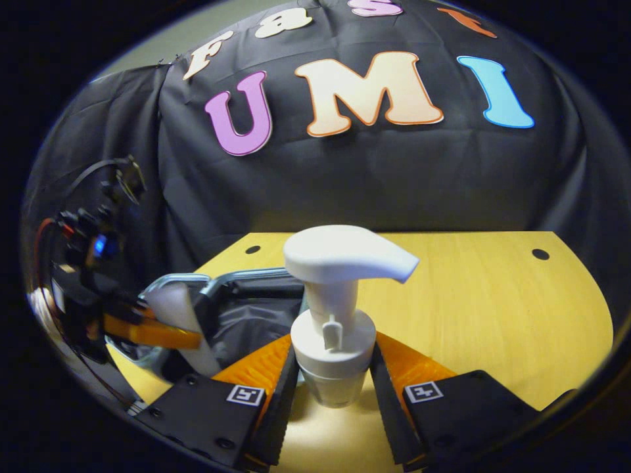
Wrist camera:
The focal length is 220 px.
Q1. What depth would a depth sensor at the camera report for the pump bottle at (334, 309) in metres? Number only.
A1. 0.079

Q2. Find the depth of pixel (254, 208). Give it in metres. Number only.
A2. 0.724

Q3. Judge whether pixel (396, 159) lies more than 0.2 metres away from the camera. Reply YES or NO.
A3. YES

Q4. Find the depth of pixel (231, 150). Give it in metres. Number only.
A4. 0.636

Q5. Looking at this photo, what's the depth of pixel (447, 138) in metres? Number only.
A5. 0.402

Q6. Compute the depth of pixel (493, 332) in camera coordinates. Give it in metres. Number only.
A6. 0.205

